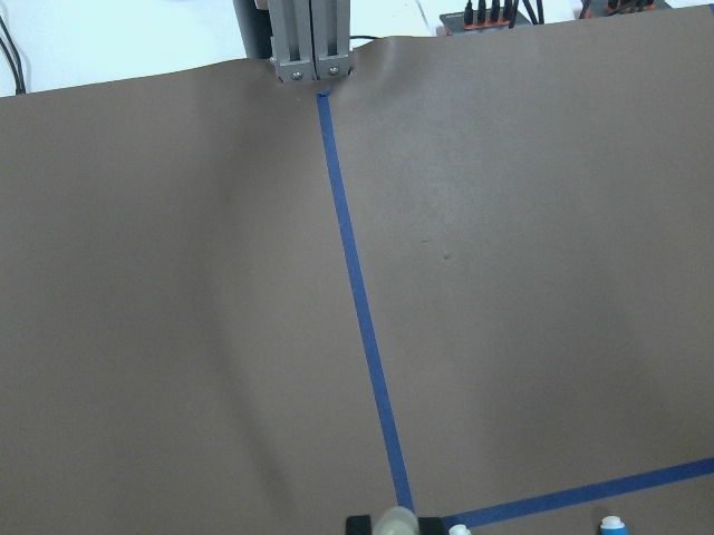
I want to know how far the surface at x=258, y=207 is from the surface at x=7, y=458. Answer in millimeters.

approximately 252 mm

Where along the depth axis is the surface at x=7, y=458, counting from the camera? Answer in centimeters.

approximately 35.6 cm

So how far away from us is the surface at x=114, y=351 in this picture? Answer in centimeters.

approximately 38.3 cm

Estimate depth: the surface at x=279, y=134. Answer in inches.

approximately 17.6 in

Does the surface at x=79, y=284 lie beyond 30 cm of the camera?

yes

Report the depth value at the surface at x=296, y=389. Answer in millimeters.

approximately 377 mm

